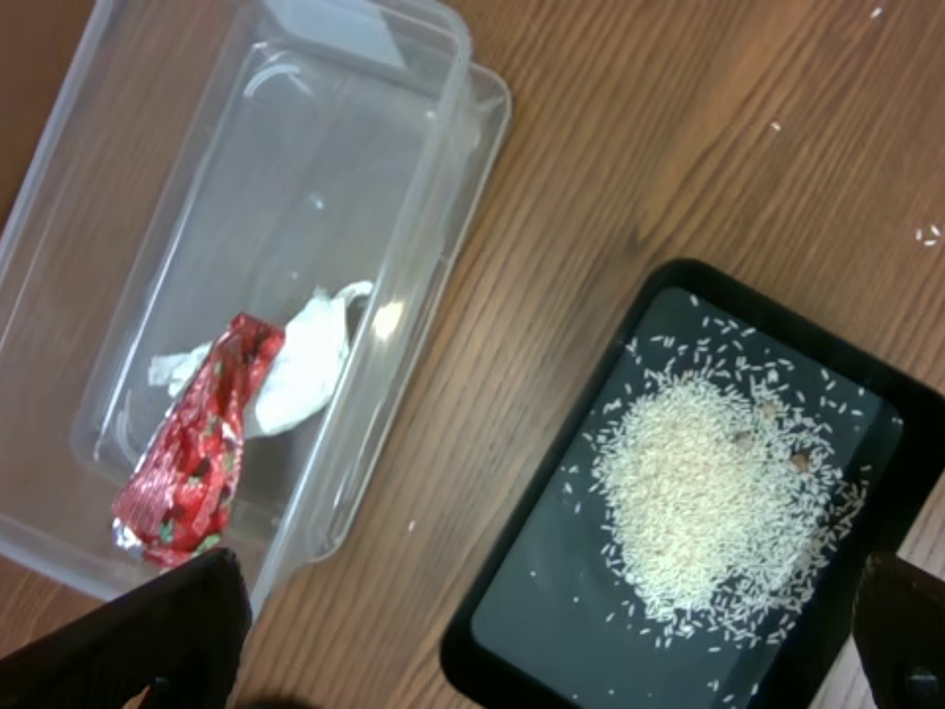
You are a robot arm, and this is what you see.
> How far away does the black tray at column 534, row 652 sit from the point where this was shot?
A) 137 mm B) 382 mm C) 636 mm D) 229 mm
B
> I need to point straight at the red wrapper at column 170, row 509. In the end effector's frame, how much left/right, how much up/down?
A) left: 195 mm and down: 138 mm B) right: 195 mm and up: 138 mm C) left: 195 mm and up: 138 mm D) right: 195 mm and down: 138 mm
A
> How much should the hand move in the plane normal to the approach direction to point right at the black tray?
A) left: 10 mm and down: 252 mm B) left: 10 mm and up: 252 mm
A
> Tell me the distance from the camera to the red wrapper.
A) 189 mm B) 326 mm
B
